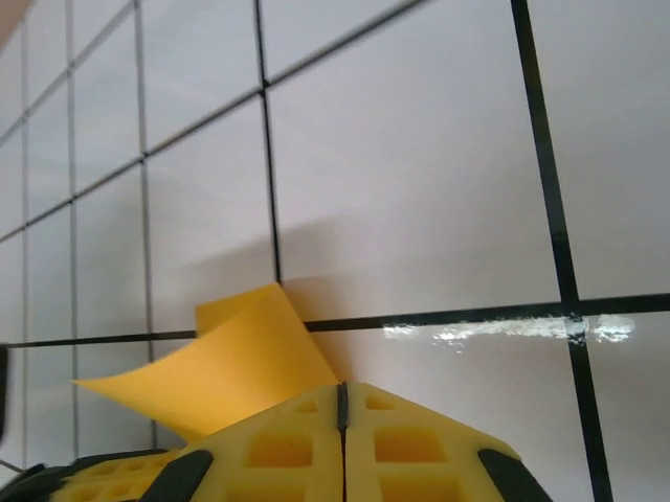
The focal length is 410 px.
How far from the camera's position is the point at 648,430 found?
3.57 inches

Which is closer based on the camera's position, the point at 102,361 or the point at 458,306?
the point at 458,306

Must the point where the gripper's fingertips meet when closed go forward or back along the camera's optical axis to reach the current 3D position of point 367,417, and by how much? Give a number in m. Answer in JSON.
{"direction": "back", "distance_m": 0.020}

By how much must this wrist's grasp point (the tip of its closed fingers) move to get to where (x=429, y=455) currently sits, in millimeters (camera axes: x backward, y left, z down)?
(23, -14, 0)

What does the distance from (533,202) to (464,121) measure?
31mm

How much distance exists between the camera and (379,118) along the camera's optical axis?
13.7 centimetres

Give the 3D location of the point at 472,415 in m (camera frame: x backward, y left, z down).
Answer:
(-0.114, -0.038, 0.045)

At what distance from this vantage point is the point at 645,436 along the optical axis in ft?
0.299

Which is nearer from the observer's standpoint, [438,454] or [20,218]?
[438,454]

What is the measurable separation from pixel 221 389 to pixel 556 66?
138 mm

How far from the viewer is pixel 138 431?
22.3 centimetres

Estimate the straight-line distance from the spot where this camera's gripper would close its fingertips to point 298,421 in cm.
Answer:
2.3

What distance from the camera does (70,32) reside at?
30.6 cm

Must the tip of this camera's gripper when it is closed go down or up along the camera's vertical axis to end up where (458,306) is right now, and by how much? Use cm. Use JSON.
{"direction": "up", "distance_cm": 2.0}

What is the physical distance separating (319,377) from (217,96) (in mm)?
137

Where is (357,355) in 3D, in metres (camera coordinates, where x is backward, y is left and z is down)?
(-0.139, -0.008, 0.033)

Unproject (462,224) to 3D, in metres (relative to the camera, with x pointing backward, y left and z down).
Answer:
(-0.119, -0.037, -0.009)

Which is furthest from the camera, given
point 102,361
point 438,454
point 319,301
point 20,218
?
point 20,218

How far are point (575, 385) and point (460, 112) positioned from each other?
0.079m

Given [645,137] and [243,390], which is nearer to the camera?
[645,137]

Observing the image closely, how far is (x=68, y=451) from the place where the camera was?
10.93 inches

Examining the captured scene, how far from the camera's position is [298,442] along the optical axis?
69 millimetres

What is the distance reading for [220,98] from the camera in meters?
0.191

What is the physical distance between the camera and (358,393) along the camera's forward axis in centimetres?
8.3

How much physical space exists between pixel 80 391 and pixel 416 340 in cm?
24.9

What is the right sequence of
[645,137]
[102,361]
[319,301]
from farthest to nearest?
1. [102,361]
2. [319,301]
3. [645,137]

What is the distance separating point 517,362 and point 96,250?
0.257 metres
